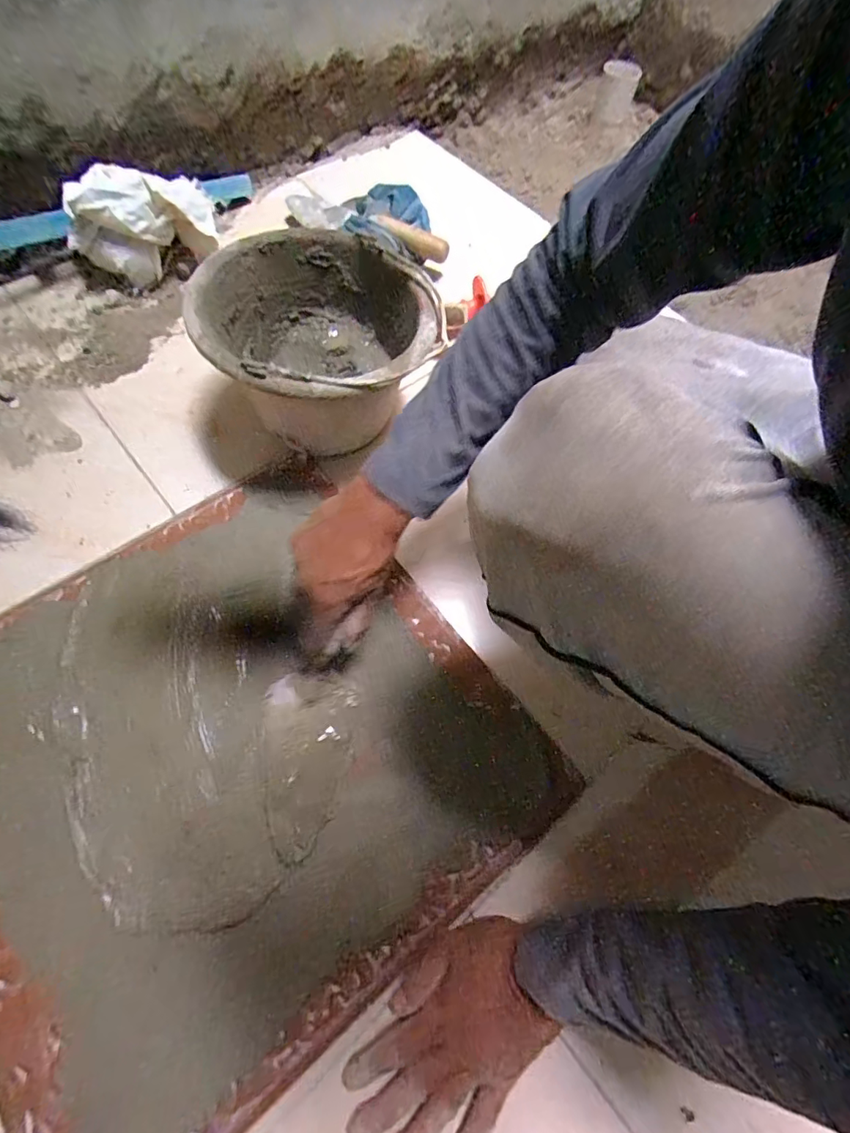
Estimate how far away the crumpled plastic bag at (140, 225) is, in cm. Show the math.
Opposite edges: (68, 234), (218, 233)
True size ≈ 20.7 cm
Size in the image = √((218 - 68)² + (234 - 233)²) = 150 px
Focal length ≈ 500 px
Distance = focal length × true size / size in the image = 500 × 20.7 / 150 = 69.0 cm
